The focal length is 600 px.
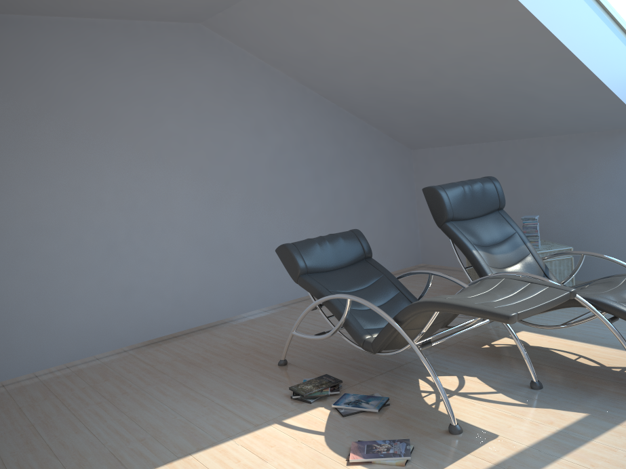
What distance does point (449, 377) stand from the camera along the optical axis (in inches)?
158

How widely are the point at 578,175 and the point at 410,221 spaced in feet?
7.42

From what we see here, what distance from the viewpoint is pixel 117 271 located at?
5.43 meters

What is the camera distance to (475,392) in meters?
3.75

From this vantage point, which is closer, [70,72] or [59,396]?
[59,396]

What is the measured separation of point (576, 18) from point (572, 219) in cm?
217

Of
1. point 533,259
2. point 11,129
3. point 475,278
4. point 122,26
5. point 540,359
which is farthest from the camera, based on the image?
point 475,278

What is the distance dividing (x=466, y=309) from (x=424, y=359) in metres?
0.42

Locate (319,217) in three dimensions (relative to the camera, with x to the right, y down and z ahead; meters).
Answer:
(0.08, -0.19, 6.73)

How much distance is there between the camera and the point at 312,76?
6.25 m

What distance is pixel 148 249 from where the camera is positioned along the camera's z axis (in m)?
5.58

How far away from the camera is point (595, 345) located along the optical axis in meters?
4.30

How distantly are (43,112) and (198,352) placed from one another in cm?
238

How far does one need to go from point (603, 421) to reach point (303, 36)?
394 centimetres

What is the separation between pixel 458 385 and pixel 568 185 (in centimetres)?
296

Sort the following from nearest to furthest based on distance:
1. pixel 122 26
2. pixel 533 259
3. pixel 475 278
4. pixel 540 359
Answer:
pixel 540 359, pixel 533 259, pixel 122 26, pixel 475 278

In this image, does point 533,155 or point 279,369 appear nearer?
point 279,369

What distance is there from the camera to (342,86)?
6.26 metres

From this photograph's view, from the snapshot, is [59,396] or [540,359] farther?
[59,396]

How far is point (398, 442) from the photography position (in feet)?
10.4

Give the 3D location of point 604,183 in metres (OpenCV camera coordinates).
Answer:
(2.75, -0.48, 5.61)

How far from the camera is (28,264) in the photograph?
16.4 feet

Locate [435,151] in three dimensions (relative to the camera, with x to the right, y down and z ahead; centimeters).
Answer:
(148, -100, 723)
